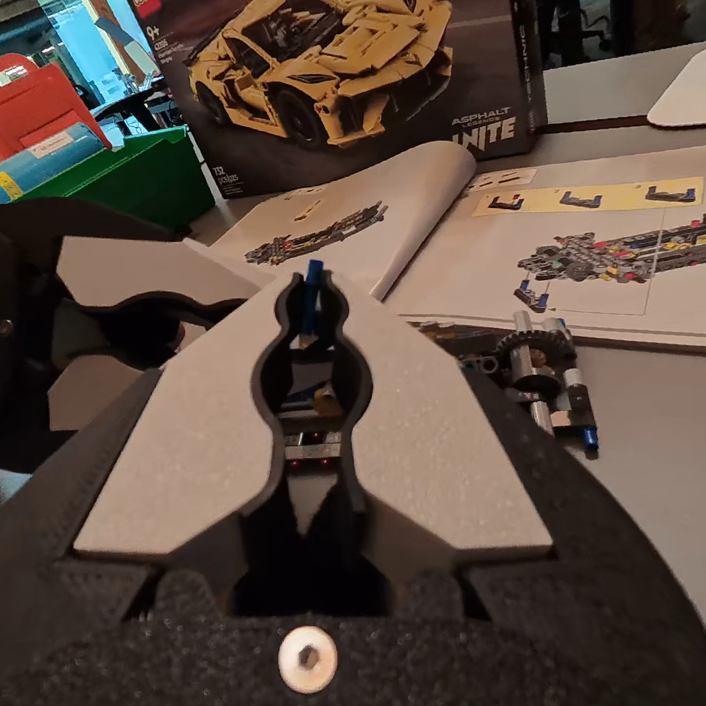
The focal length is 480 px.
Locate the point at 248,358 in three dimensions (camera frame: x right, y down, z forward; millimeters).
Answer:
(-22, 1, 96)

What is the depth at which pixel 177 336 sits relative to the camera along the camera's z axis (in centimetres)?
20.0

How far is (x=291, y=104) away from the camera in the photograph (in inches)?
18.78

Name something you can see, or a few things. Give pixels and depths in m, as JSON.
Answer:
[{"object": "part-built chassis", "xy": [539, 373], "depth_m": 0.207}, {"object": "open instruction booklet", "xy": [614, 248], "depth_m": 0.282}, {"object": "blue pin", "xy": [311, 292], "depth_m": 0.135}]

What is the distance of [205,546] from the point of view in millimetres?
66

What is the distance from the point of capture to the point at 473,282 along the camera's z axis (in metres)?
0.301

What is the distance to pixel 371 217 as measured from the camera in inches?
15.17

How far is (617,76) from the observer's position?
1.563 feet

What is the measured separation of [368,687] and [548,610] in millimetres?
25

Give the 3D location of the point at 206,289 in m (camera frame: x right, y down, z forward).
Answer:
(-0.048, -0.021, 0.153)

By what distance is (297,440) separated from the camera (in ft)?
0.809

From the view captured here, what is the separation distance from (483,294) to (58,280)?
0.220 meters

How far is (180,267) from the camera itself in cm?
15.4

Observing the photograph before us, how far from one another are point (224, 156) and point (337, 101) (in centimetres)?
18.1
